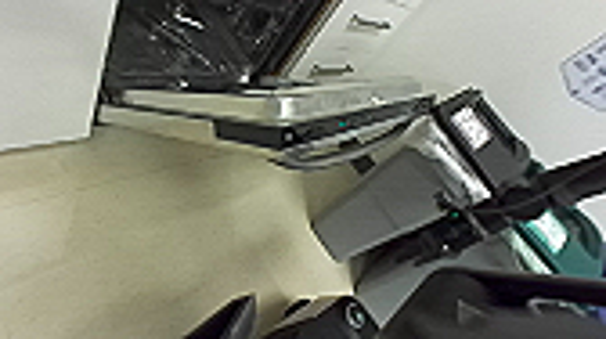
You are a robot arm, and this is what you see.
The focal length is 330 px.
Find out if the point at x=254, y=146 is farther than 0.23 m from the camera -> Yes.
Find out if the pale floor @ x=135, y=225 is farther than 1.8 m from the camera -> No.
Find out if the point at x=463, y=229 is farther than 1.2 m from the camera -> No.
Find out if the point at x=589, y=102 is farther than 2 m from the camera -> No.
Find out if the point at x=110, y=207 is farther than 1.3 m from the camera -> No.
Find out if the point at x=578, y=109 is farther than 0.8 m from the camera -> Yes.
